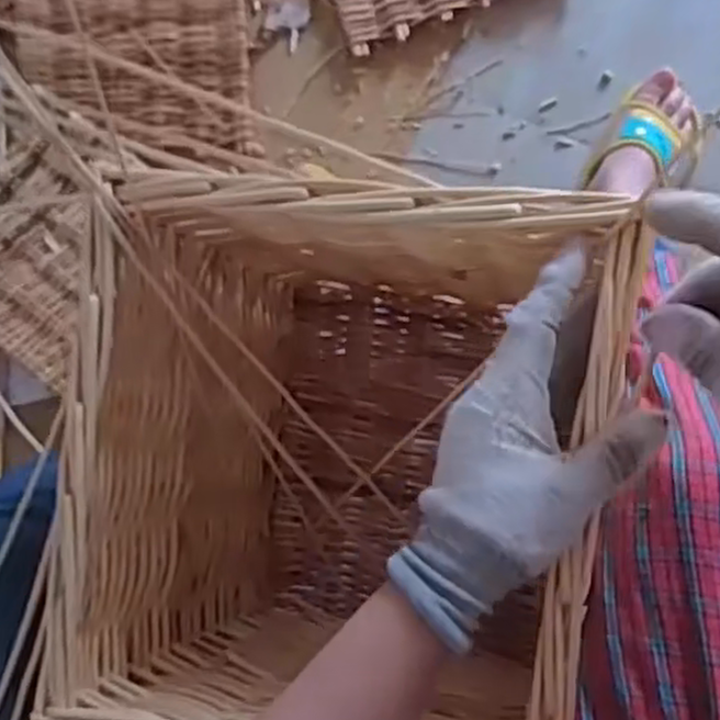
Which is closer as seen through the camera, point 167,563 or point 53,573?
point 53,573

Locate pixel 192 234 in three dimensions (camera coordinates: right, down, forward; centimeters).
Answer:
(-10.2, -7.2, 52.2)

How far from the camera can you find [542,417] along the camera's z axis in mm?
369

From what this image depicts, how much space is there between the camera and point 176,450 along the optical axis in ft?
1.76

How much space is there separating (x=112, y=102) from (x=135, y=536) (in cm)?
61.9

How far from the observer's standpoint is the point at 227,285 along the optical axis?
0.60m

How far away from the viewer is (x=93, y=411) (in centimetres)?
44.6

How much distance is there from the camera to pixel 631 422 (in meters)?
0.36

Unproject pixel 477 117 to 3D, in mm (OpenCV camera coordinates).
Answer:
(128, -249, 919)

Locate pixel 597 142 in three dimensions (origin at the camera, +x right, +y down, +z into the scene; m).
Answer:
(0.250, -0.219, 0.890)

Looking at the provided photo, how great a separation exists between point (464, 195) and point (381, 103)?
0.57m

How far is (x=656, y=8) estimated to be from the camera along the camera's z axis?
35.81 inches

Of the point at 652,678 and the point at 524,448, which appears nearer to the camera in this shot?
the point at 524,448

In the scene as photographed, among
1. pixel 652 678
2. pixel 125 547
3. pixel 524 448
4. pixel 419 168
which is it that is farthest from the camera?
pixel 419 168

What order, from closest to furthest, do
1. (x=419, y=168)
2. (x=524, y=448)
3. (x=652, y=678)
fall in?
(x=524, y=448)
(x=652, y=678)
(x=419, y=168)

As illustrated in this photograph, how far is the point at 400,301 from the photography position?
682 mm

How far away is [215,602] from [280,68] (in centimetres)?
61.3

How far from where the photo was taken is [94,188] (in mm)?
444

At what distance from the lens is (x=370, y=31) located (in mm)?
938

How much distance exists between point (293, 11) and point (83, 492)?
701 mm

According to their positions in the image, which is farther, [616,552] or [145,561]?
[145,561]

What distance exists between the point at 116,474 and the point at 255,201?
177 mm

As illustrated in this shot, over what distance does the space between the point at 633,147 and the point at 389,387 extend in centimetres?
35.6
